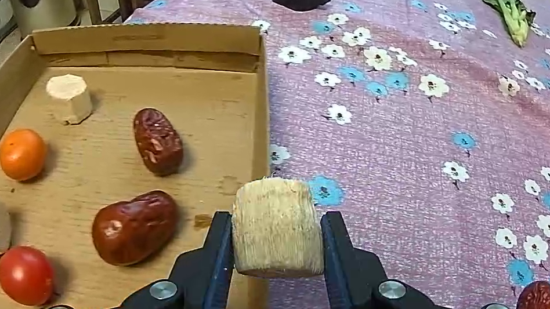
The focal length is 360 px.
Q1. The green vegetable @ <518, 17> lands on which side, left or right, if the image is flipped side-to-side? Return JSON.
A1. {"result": "left"}

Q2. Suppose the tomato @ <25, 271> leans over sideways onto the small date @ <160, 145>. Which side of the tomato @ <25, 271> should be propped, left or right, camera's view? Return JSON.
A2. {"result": "right"}

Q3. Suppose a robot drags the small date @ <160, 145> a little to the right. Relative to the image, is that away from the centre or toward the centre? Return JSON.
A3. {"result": "toward the centre"}

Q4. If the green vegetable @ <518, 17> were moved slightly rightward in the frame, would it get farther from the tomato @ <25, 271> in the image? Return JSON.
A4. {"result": "yes"}

